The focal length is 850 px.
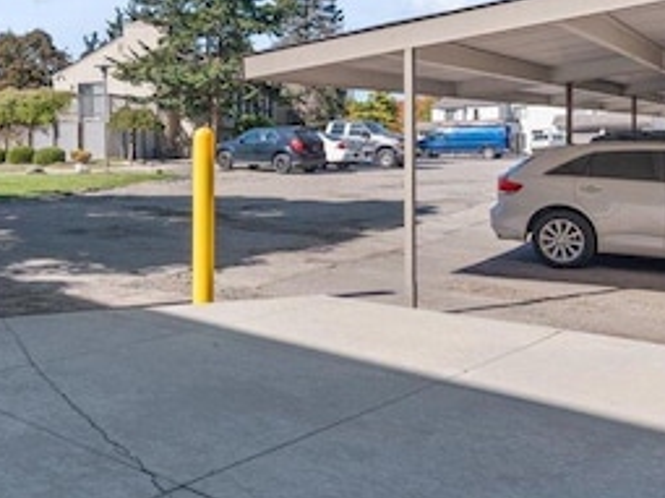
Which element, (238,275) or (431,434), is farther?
(238,275)

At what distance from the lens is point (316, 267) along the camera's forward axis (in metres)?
10.3

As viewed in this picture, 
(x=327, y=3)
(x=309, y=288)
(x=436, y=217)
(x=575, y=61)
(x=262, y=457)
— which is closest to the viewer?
(x=262, y=457)

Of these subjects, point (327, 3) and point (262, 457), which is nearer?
point (262, 457)

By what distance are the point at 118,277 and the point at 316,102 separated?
46294mm

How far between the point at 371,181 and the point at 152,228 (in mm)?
12724

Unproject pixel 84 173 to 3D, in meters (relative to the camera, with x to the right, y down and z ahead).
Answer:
(-8.54, -2.57, 28.21)

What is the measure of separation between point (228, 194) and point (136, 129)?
56.7 feet

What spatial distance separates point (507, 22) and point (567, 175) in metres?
3.73

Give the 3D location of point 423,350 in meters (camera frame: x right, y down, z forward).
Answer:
(0.61, 0.69, 6.28)

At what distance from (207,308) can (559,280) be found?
4302mm

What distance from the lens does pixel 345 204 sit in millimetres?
18483

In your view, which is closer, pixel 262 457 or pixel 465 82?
pixel 262 457

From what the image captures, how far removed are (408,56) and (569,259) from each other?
3901 mm

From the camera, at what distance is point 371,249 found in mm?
11947

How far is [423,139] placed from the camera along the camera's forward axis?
43995 mm

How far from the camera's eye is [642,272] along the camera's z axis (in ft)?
33.9

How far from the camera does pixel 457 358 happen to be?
6078 mm

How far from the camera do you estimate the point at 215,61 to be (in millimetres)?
40116

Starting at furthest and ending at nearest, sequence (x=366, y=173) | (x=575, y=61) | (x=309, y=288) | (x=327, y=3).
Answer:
(x=327, y=3), (x=366, y=173), (x=575, y=61), (x=309, y=288)

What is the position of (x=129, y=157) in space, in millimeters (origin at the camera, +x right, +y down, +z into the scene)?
(-9180, -4084, 37084)

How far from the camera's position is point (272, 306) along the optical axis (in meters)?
7.55

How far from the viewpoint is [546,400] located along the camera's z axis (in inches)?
206
